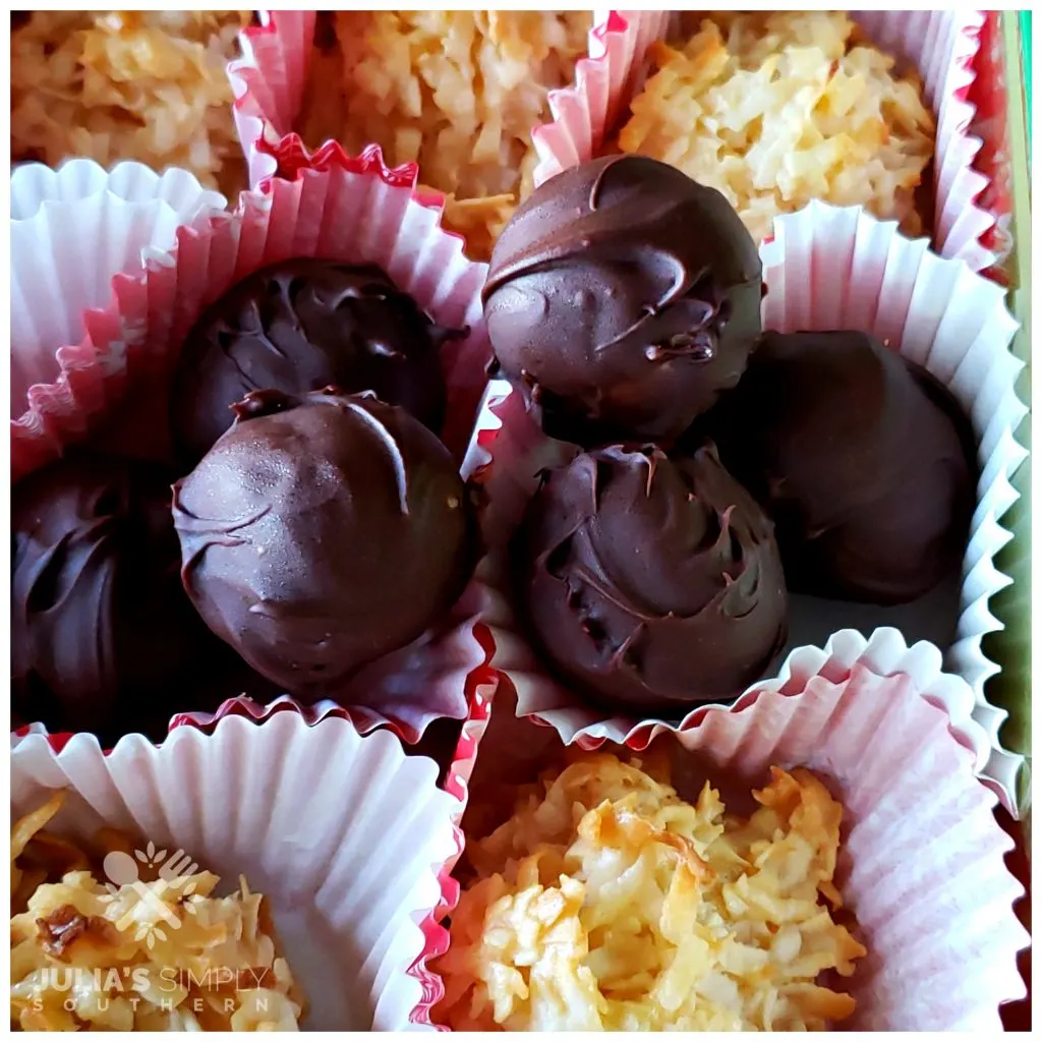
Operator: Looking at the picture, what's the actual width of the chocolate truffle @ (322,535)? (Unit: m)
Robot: The real width of the chocolate truffle @ (322,535) is roughly 0.029 metres.
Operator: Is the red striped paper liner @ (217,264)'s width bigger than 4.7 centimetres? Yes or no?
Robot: yes
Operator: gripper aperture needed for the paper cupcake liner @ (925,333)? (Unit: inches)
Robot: Width-wise, the paper cupcake liner @ (925,333) comes in at 2.9 inches.
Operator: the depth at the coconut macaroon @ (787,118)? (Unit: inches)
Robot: The distance between the lens and the coconut macaroon @ (787,118) is 8.3 inches.
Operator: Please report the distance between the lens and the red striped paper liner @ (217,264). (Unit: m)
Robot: The range from the camera to the red striped paper liner @ (217,264) is 0.203 metres.
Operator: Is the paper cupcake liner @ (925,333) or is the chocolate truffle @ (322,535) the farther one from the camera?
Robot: Of the paper cupcake liner @ (925,333) and the chocolate truffle @ (322,535), the one sitting further away is the paper cupcake liner.
